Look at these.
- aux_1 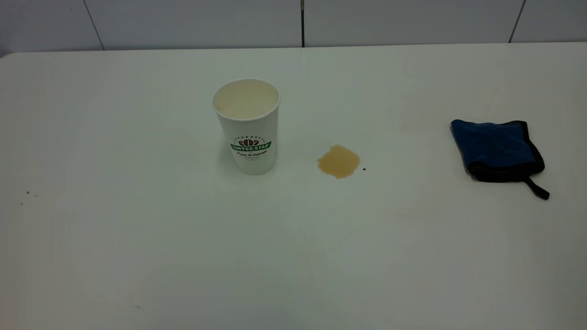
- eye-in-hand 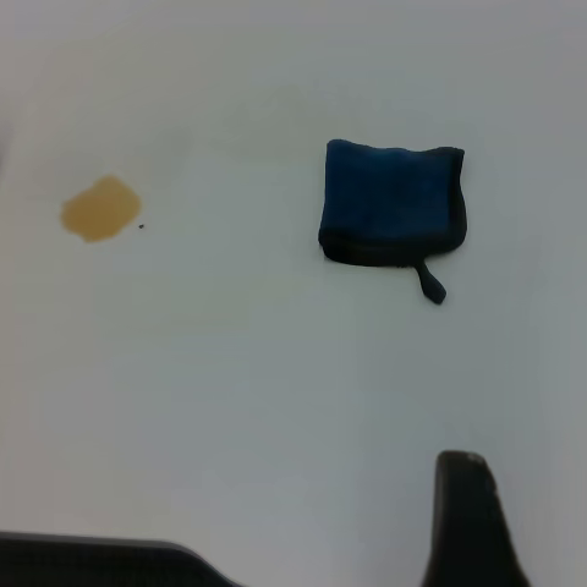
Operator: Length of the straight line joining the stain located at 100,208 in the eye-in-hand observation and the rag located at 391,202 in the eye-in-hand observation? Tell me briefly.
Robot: roughly 235 mm
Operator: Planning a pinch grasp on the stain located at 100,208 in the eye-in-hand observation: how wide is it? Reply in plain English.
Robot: The stain located at 100,208 in the eye-in-hand observation: about 60 mm.
